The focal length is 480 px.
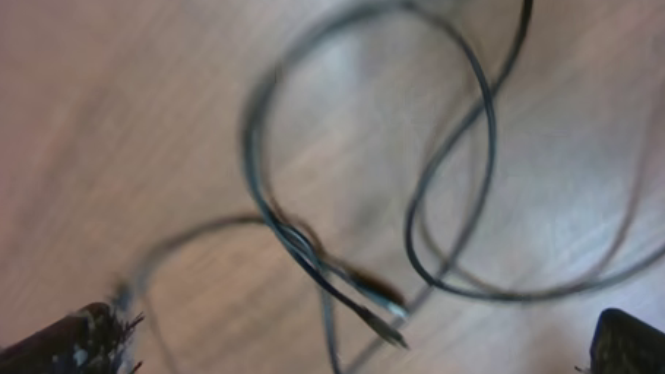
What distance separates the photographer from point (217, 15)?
282 mm

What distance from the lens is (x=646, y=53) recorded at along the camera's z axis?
24.8 cm

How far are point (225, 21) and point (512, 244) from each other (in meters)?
0.230

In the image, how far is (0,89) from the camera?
329 mm

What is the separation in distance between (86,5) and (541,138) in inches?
11.38

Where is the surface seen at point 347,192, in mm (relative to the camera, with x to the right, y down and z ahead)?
(10, 3, 315)

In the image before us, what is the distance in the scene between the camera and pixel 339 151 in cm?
30.4

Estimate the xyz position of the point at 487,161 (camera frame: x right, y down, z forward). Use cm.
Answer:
(9.7, -1.6, 29.0)

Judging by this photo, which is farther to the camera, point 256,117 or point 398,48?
point 256,117

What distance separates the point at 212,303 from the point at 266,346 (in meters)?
0.055

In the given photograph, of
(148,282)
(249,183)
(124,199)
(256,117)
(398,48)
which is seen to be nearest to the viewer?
(398,48)

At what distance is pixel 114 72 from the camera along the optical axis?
1.014 feet

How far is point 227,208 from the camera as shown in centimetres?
33.7

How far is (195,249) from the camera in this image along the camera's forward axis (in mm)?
356

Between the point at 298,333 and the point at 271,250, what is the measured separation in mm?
74

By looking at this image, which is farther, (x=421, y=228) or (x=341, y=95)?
(x=421, y=228)

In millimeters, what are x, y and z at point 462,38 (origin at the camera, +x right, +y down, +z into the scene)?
(74, -85, 263)

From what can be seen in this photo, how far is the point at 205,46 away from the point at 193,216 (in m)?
0.121

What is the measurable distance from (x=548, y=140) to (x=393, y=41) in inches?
4.37

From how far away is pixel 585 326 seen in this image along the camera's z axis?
327 mm

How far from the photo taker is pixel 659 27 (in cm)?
24.2

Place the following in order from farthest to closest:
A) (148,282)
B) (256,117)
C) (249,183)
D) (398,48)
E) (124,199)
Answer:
1. (148,282)
2. (124,199)
3. (249,183)
4. (256,117)
5. (398,48)

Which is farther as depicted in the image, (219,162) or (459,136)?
(219,162)
